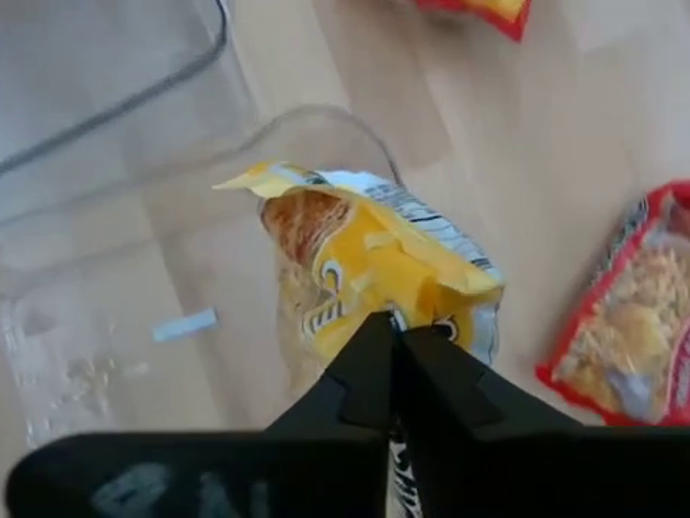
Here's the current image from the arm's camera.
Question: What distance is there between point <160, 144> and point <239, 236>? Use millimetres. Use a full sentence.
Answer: Between point <160, 144> and point <239, 236>, the distance is 76 mm.

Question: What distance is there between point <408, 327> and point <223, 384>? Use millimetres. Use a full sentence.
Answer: Between point <408, 327> and point <223, 384>, the distance is 211 mm.

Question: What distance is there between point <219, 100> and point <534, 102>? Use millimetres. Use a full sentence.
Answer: Between point <219, 100> and point <534, 102>, the distance is 193 mm.

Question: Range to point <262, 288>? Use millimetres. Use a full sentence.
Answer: Seen from the camera, point <262, 288> lies at a depth of 282 mm.

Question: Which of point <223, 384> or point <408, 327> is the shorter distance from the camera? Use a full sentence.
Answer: Between point <408, 327> and point <223, 384>, the nearer to the camera turns out to be point <408, 327>.

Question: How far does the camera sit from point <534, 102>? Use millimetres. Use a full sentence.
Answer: Point <534, 102> sits 283 mm from the camera.

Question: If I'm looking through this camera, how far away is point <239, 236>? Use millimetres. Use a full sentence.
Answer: In camera coordinates, point <239, 236> has a depth of 283 mm.

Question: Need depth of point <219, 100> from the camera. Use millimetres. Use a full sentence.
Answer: By my estimate, point <219, 100> is 287 mm from the camera.

